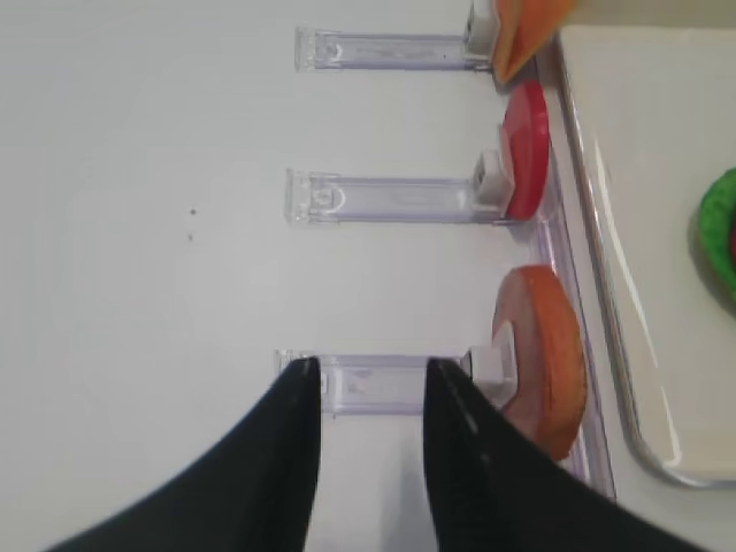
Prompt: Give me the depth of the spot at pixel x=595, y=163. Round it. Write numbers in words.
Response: Forty centimetres.

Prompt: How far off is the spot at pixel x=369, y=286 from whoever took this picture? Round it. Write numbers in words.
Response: Thirty-six centimetres.

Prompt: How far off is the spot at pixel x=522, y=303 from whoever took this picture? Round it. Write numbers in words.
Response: Twenty-seven centimetres.

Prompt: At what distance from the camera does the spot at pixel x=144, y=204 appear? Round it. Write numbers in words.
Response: Thirty-eight centimetres.

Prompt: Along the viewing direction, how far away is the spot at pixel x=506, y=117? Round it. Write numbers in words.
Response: Thirty-six centimetres.

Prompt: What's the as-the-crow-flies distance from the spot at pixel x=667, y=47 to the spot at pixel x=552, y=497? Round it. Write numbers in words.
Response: Forty-eight centimetres.

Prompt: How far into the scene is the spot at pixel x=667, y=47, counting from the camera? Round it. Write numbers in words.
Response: Forty-five centimetres.

